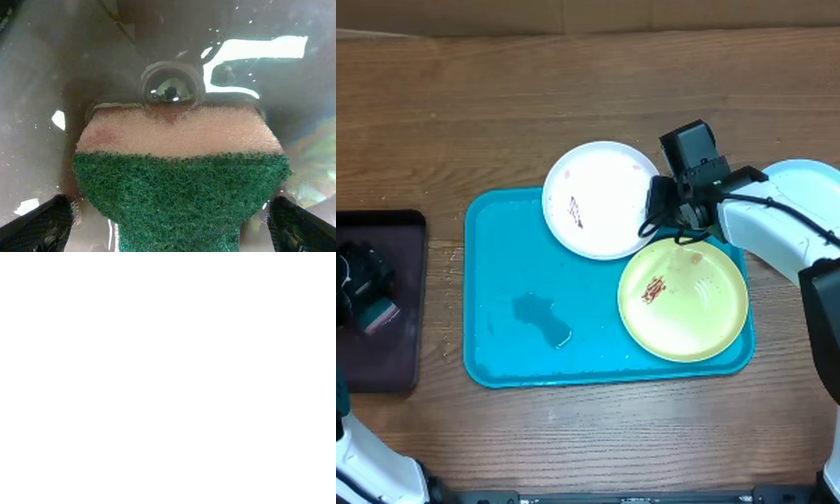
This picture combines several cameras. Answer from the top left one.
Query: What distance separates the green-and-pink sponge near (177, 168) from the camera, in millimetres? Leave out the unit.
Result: 63
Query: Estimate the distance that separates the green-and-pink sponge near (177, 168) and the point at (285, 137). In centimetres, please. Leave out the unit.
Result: 4.4
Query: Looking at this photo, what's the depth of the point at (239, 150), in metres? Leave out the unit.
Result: 0.063
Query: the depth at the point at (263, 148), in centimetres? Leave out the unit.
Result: 6.3
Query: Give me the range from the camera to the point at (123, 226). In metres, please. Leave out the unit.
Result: 0.077
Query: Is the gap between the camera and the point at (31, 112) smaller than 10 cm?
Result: yes
